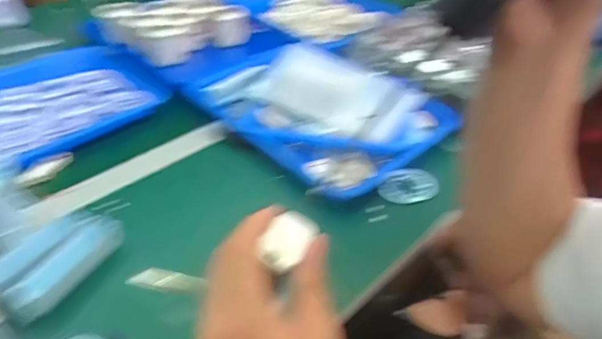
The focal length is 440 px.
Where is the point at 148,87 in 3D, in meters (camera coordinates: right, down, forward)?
(-0.246, -0.133, 0.710)

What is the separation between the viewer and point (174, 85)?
0.70 m

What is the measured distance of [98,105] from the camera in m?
0.67

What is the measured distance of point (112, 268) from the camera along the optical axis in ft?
1.55

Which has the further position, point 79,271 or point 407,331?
point 407,331

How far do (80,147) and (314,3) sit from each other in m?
0.63

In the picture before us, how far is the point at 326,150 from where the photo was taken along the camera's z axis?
22.71 inches

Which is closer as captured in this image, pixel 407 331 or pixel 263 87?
pixel 407 331

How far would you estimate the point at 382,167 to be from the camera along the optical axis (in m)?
0.56

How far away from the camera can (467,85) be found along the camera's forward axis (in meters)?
0.66

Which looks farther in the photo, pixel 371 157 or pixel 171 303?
pixel 371 157

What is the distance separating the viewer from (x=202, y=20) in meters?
0.80

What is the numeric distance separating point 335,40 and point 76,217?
1.736 ft

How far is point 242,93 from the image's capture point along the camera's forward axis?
668 millimetres

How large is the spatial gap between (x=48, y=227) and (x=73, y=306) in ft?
0.28

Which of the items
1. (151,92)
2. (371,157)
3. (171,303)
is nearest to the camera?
(171,303)

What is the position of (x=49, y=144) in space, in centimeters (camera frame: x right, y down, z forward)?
(-34.5, -3.5, 60.4)

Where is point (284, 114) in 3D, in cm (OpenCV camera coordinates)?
(-2.4, -7.7, 61.9)

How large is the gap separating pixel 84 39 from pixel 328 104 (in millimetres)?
517

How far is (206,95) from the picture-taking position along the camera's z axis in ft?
2.15

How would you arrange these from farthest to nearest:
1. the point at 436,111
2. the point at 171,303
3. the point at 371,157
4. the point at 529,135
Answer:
the point at 436,111 > the point at 371,157 > the point at 171,303 > the point at 529,135

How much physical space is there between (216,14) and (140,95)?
246 millimetres

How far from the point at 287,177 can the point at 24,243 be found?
0.29 m
